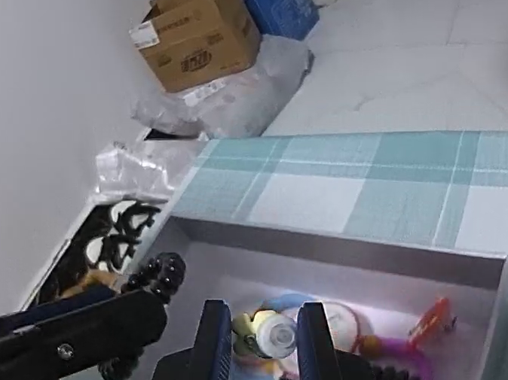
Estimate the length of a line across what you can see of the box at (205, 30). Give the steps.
Real size ≈ 29.4 cm
Edges: (145, 59), (247, 10)
Size in the image = √((247 − 145)² + (59 − 10)²) = 113 px
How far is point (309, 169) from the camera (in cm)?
33.1
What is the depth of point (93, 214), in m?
1.13
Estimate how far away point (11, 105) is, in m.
0.95
